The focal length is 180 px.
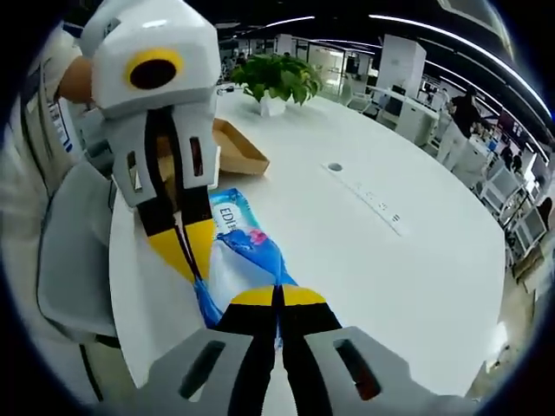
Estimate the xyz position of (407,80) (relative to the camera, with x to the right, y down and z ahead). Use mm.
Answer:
(3421, -3316, 3075)

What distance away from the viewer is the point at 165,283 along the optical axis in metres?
0.239

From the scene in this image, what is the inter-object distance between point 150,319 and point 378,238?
432 millimetres

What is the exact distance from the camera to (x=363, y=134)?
65.9 cm

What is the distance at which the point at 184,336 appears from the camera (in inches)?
7.30

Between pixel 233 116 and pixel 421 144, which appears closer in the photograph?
pixel 233 116

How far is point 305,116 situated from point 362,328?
800 mm

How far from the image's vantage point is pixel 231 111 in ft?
2.600

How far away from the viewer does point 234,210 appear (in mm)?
305

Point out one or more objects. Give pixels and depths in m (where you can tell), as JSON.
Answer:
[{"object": "pack", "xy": [247, 247], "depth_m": 0.158}, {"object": "grey chair", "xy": [74, 251]}, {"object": "potted green plant", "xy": [277, 76], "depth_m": 0.573}, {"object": "round table", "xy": [390, 260], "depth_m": 0.282}, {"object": "brown cardboard shoe box", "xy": [236, 149], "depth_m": 0.487}]

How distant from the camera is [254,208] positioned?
36.2cm

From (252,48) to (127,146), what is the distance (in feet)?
22.705

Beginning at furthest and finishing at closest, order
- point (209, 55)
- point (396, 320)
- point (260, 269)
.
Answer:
point (396, 320) > point (260, 269) > point (209, 55)

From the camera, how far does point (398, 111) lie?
3.402 m

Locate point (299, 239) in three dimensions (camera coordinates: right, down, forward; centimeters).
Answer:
(3.7, 6.1, 31.4)

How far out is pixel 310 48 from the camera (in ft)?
14.523

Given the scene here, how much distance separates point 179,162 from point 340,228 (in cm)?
30.1

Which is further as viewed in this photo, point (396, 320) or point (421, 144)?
point (421, 144)
